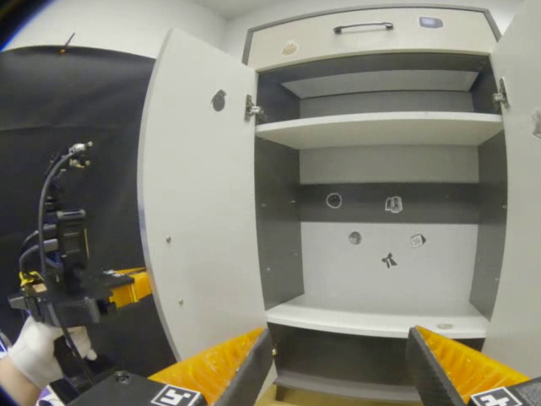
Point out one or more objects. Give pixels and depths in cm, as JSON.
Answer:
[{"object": "grey shoe cabinet", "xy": [380, 130], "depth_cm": 35.1}, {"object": "dark handle", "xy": [387, 26], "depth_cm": 27.7}, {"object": "back panel", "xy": [388, 260], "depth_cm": 49.8}]

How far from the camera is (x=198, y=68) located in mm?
272

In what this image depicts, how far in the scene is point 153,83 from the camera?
0.735 feet

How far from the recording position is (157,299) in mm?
237

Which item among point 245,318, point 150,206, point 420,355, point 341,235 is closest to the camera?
point 420,355

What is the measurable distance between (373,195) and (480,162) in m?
0.225

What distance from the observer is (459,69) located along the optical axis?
29.3 centimetres

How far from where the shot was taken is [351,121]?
0.322 m

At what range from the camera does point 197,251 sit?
29.2cm

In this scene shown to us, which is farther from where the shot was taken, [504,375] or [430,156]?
[430,156]

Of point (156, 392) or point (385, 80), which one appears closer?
point (156, 392)

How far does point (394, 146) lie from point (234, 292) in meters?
0.410

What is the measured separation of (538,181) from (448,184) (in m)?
0.291

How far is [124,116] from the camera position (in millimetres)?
607

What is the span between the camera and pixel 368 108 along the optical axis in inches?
18.93

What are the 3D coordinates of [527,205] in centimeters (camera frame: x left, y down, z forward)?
(-24.9, -0.6, 17.6)

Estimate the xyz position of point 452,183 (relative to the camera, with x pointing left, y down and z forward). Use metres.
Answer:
(-0.338, -0.050, 0.423)

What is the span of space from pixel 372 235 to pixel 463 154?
0.261 metres
